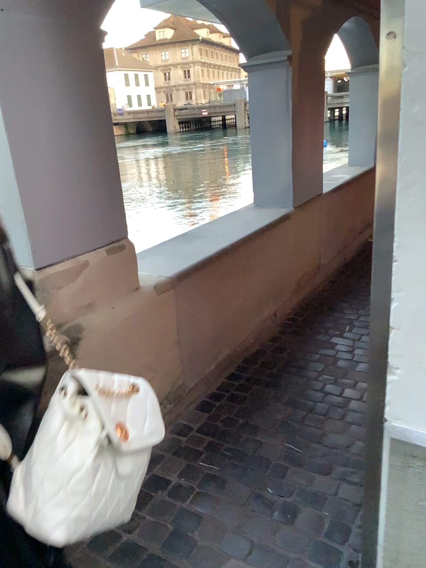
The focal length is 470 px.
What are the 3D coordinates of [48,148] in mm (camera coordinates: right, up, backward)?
(-533, 422, -1543)

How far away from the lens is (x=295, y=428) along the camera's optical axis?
82.5 inches

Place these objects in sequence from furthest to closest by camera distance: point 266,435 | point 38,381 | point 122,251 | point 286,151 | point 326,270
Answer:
point 326,270 > point 286,151 > point 266,435 > point 122,251 > point 38,381

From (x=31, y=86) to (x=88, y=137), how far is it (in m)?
0.26

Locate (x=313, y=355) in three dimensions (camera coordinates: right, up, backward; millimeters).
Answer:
(578, -443, -2711)

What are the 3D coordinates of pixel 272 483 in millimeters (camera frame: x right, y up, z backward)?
(231, -780, -1791)

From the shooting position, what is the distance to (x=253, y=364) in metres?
2.67

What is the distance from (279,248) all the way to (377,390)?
208 centimetres

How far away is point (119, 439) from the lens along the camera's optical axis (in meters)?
0.77

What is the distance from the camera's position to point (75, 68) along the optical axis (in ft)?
5.24

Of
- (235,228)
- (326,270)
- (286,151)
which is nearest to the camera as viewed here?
(235,228)

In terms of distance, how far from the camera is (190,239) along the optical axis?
8.65 feet

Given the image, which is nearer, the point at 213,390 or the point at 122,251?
the point at 122,251

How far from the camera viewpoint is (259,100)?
3.11 metres

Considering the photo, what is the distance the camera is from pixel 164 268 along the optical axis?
7.25 feet

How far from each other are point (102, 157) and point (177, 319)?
31.4 inches

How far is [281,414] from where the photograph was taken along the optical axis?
7.21 ft

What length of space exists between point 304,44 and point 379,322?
261 cm

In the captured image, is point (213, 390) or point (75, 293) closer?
point (75, 293)

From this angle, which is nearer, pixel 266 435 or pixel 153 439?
pixel 153 439

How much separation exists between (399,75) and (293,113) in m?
2.39

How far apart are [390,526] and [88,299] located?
1199 mm

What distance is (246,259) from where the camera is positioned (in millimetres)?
2654
